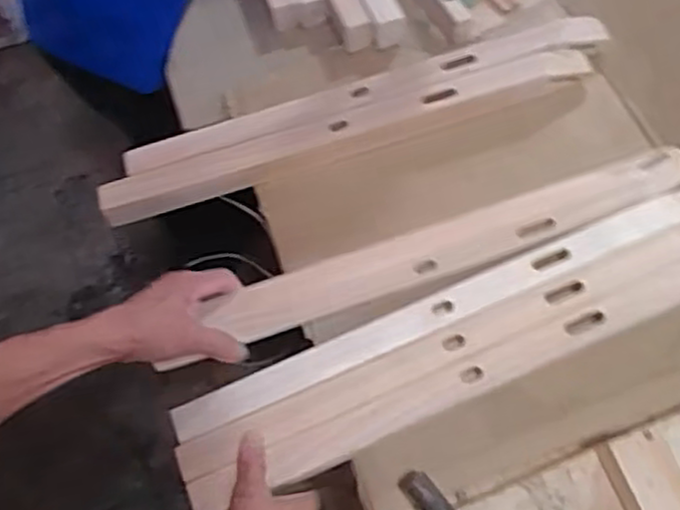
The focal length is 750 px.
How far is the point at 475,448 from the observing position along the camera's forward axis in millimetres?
682

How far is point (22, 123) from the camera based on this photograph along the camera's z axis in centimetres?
186.8

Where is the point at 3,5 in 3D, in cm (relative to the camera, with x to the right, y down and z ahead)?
(-59.9, -44.4, 131.9)

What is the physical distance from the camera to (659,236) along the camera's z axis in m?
0.707

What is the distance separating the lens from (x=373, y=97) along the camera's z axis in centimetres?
80.8

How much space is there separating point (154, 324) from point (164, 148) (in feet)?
0.780

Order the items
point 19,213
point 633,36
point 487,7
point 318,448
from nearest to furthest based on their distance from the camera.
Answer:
point 318,448 → point 633,36 → point 487,7 → point 19,213

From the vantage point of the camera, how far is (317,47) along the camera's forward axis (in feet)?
2.984

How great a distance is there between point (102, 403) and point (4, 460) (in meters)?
0.206

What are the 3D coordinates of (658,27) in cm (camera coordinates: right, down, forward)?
(33.8, -24.2, 78.2)

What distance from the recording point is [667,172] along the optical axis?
2.403ft

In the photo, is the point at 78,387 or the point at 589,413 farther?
the point at 78,387

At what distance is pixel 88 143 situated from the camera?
188.8 cm

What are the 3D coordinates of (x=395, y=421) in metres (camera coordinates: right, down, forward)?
(0.049, 0.147, 0.665)

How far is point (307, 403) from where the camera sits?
681 mm

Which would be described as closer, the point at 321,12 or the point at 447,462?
the point at 447,462

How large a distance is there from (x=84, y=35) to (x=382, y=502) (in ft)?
2.085

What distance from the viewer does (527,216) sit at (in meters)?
0.723

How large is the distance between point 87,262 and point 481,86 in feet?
3.961

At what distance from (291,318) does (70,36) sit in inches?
18.73

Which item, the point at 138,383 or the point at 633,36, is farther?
the point at 138,383

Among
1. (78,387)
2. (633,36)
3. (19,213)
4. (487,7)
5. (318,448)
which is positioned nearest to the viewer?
(318,448)

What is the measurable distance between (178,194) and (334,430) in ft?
1.012
